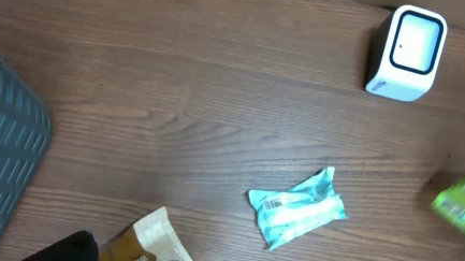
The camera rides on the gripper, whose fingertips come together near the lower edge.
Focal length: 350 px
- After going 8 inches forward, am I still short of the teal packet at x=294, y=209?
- Yes.
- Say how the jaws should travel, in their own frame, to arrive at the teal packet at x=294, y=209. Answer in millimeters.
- Right by 23 millimeters, down by 244 millimeters and forward by 319 millimeters.
